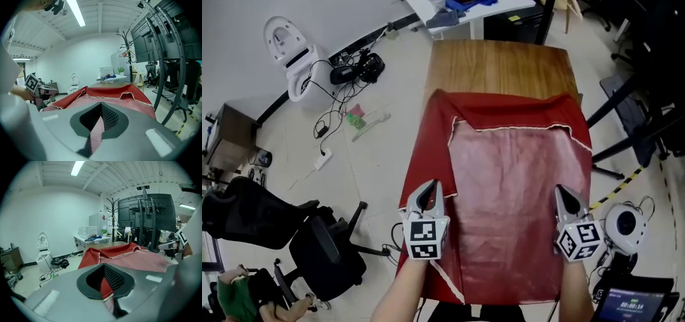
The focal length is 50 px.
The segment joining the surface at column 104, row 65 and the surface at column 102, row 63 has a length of 0.5 feet.
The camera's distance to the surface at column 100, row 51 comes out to 5.8 feet.
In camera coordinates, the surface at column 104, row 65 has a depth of 6.2 feet.
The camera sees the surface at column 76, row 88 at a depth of 5.8 feet.
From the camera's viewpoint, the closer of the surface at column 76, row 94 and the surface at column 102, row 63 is the surface at column 76, row 94.
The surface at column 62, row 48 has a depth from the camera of 5.5 feet.
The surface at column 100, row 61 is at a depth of 6.1 feet.
